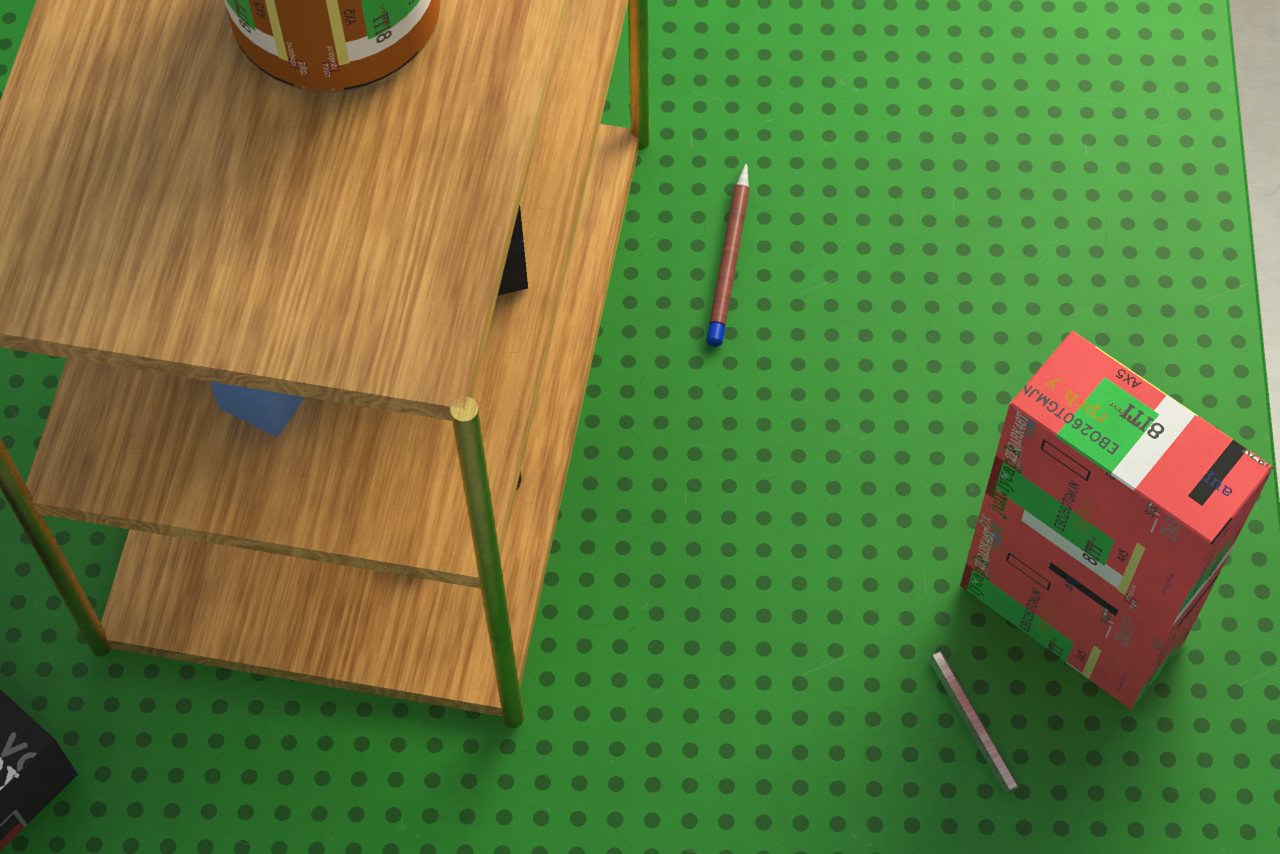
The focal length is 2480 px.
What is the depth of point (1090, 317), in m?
1.15
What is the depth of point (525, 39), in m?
0.87
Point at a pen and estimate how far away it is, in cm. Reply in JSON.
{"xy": [728, 261], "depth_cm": 115.9}
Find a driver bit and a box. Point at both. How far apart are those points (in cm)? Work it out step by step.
Driver bit: at (974, 723), depth ≈ 105.8 cm
Box: at (1107, 518), depth ≈ 95.0 cm
Difference across the image ≈ 9.8 cm
Depth difference = 105.8 - 95.0 = 10.8 cm
Total distance = sqrt(difference across the image^2 + depth difference^2) = sqrt(9.8^2 + 10.8^2) = 14.6 cm
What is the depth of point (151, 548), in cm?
109.3
